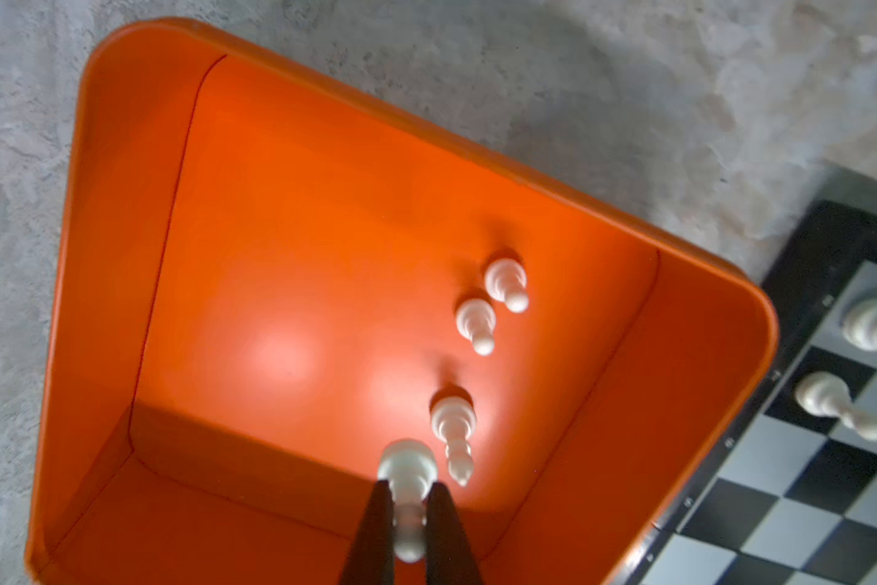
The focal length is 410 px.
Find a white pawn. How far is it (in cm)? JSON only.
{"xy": [821, 393], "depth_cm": 15.6}
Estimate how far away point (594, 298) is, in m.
0.165
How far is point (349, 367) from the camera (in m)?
0.176
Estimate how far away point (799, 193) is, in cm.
15.5
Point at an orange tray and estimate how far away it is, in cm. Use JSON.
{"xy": [284, 225], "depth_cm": 15.8}
